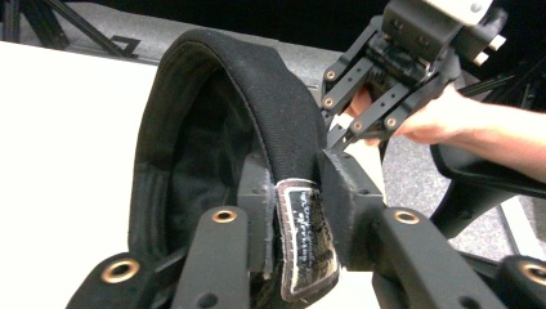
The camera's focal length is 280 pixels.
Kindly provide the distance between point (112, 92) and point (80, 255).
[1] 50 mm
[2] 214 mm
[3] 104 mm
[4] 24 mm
2
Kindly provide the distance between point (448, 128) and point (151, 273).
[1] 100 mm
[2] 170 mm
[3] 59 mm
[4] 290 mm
4
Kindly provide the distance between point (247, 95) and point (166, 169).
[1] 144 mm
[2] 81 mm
1
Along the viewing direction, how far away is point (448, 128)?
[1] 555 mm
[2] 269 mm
2
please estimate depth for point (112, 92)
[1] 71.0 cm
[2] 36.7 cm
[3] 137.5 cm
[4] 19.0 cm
2
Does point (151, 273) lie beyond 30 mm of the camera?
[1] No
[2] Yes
2
